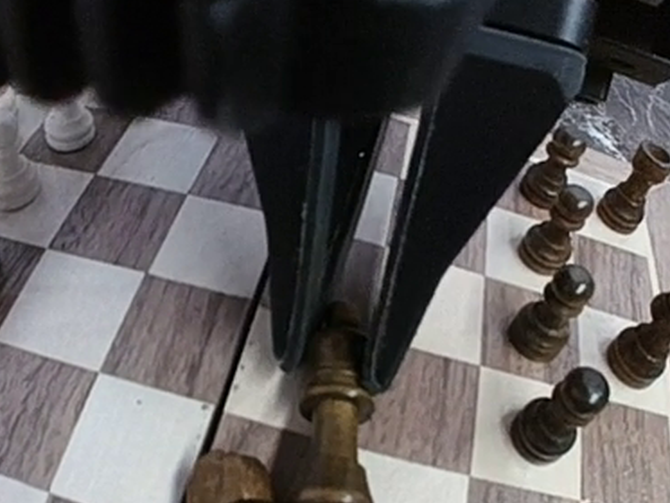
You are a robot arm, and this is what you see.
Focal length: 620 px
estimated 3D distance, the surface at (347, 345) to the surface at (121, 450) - 2.1 inches
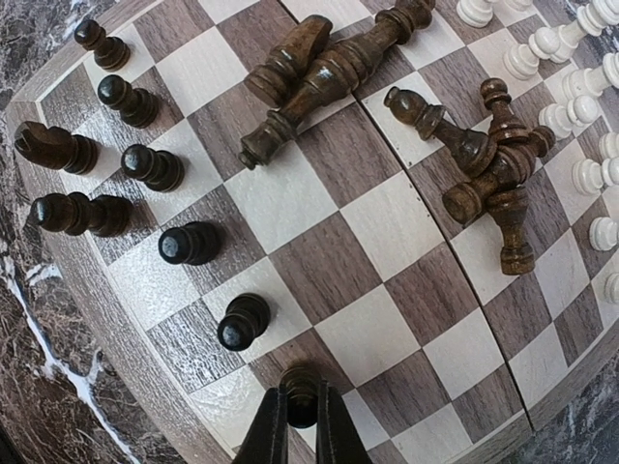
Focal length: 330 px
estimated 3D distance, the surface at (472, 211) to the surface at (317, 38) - 3.1 inches
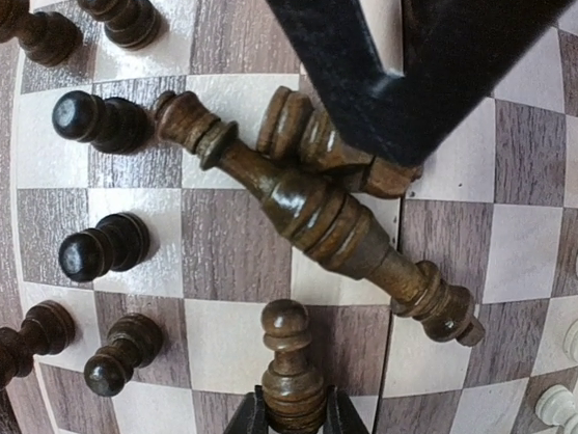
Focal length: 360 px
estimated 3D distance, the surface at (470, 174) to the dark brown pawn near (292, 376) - 2.8 inches
